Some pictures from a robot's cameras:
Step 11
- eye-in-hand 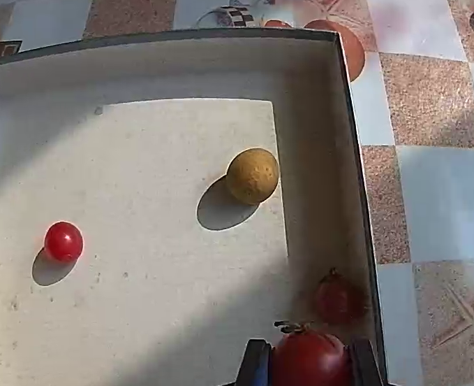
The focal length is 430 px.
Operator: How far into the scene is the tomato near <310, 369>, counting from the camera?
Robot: 4.1 inches.
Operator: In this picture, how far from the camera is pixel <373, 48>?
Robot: 9.9 inches.
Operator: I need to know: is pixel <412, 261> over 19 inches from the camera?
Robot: Nope.
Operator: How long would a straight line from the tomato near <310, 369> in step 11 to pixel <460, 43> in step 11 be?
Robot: 9.9 inches.
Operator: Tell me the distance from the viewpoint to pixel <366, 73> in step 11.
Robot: 9.6 inches.
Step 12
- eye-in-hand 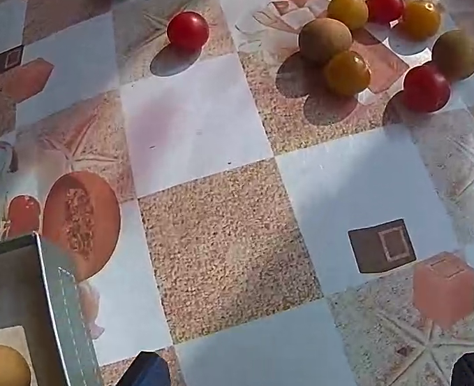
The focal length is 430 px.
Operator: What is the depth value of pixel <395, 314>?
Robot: 6.3 inches.
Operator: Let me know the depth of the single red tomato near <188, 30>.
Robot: 8.2 inches.
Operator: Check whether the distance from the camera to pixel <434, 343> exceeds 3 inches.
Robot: Yep.
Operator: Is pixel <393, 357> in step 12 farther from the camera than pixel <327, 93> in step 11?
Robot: Nope.
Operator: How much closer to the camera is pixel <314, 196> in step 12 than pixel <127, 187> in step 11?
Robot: 1.4 inches.
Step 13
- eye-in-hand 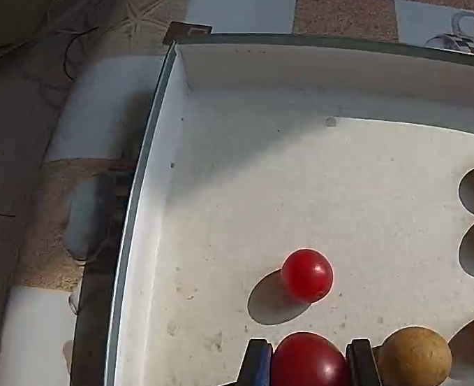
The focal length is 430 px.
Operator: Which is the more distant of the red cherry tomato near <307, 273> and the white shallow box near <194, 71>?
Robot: The white shallow box.
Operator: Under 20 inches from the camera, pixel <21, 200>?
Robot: Nope.
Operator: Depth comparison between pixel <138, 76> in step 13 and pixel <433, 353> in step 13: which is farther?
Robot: Pixel <138, 76> in step 13.
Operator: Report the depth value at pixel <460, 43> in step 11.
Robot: 10.0 inches.
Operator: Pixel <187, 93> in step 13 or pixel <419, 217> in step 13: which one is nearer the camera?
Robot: Pixel <419, 217> in step 13.
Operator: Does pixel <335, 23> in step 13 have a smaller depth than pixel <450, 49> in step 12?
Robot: Nope.
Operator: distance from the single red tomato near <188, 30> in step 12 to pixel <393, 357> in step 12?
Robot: 7.1 inches.
